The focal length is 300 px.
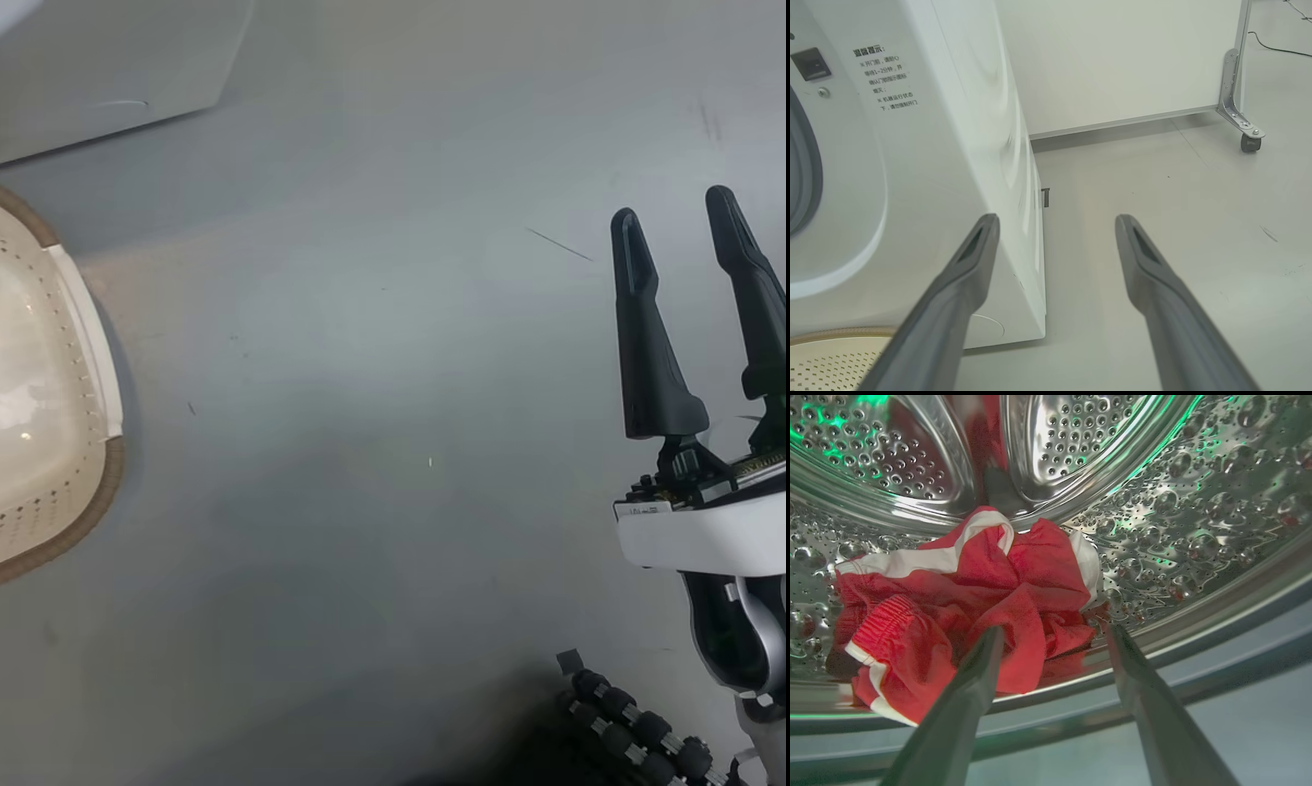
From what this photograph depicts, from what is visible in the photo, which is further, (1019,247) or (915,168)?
(1019,247)

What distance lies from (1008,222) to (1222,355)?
0.854 ft

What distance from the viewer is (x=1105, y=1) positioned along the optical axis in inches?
24.17

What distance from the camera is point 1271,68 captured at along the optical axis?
105.1cm

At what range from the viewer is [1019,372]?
38.3 centimetres

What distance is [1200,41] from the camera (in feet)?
2.20

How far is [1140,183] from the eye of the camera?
0.67 metres

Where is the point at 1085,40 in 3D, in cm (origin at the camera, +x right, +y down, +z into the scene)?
(7.0, -32.6, 65.4)

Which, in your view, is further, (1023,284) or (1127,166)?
(1127,166)

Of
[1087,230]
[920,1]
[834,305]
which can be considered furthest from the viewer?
[1087,230]

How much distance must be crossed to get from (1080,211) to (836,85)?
1.592ft

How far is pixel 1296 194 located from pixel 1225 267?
234 millimetres

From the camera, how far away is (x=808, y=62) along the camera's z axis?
0.19 meters

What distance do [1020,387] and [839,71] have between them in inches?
15.15

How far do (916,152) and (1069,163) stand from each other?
593 mm

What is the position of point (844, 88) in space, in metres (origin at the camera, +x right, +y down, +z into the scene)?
(-0.139, -0.072, 0.200)

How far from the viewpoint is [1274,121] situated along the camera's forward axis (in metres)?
0.78

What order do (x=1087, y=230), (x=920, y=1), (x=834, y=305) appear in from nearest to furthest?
(x=920, y=1) < (x=834, y=305) < (x=1087, y=230)

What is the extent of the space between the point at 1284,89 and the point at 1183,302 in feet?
3.65

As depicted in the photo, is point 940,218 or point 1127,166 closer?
point 940,218

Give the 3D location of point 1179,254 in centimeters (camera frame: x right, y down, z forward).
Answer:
(21.3, 9.9, 49.7)

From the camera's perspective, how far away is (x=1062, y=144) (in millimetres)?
880

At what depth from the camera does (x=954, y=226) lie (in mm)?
261
